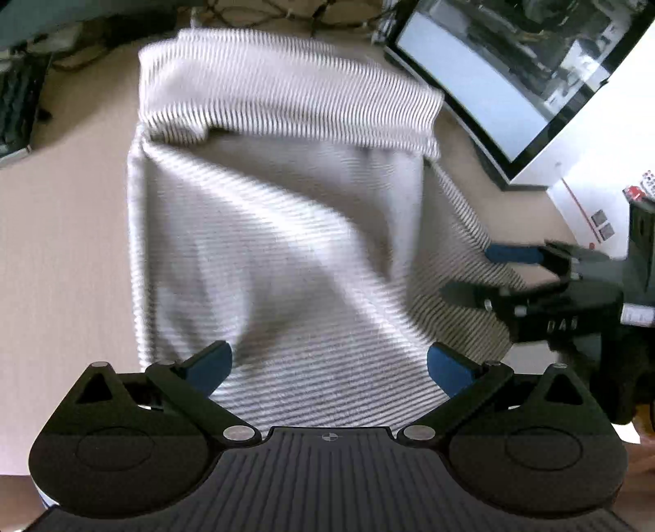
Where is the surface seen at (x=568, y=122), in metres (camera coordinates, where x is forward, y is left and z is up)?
(0.240, -0.280, 0.173)

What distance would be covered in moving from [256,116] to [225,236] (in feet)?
0.357

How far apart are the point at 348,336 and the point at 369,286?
32 mm

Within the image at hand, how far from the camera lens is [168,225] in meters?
0.170

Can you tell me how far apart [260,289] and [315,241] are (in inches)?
1.79

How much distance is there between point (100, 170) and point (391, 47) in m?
0.522

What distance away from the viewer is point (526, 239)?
13.04 inches

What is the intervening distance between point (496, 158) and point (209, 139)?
355 millimetres

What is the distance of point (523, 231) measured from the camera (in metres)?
0.337

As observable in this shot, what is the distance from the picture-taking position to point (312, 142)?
0.249 m

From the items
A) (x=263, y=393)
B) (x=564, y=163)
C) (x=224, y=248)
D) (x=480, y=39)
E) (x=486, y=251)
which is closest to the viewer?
(x=263, y=393)

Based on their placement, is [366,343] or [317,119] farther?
[317,119]

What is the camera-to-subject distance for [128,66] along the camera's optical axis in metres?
0.237

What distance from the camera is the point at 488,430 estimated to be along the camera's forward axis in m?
0.055

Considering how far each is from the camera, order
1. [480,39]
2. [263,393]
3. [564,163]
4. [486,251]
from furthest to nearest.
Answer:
[564,163] > [480,39] > [486,251] > [263,393]

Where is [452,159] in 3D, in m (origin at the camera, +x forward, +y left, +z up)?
(0.343, -0.157, 0.140)

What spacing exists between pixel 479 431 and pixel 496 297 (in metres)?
0.137

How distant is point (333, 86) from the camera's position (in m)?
0.240

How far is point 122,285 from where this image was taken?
0.478ft

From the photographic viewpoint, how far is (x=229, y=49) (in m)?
0.194

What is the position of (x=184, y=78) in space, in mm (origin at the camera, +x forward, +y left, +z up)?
(192, 117, 156)

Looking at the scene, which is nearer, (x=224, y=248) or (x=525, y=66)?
(x=224, y=248)

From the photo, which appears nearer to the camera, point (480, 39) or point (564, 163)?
point (480, 39)
